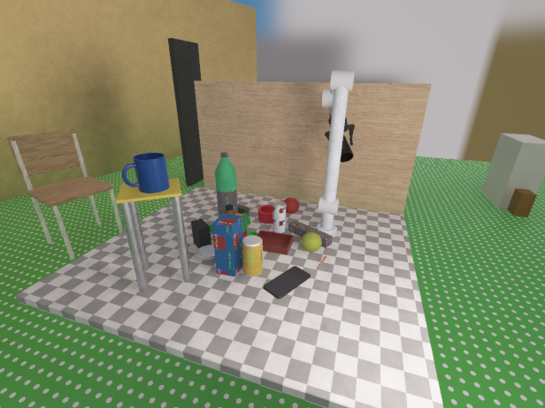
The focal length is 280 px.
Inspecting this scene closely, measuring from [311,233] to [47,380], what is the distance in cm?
134.0

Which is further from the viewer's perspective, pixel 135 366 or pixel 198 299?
pixel 135 366

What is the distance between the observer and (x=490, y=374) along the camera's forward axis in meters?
1.271

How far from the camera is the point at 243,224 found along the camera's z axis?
101.3 centimetres

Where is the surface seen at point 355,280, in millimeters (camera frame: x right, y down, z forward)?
(267, 247, 899)

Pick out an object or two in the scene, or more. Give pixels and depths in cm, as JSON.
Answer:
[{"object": "box", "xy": [303, 229], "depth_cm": 113.1}, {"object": "bowl", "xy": [206, 253], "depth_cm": 102.9}]

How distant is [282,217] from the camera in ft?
3.698

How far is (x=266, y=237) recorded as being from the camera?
1137 mm

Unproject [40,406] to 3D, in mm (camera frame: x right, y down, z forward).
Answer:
(-942, 825, 1145)

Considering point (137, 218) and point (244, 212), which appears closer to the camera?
point (137, 218)

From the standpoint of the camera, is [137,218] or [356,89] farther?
[356,89]

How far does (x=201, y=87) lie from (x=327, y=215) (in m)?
0.996

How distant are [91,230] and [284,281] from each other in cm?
227.1

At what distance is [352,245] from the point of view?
1091 mm

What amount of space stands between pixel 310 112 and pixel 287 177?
36.7 centimetres

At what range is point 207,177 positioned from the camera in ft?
5.677

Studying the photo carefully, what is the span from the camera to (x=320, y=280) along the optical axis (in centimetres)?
89.9

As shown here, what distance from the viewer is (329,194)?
3.530 ft
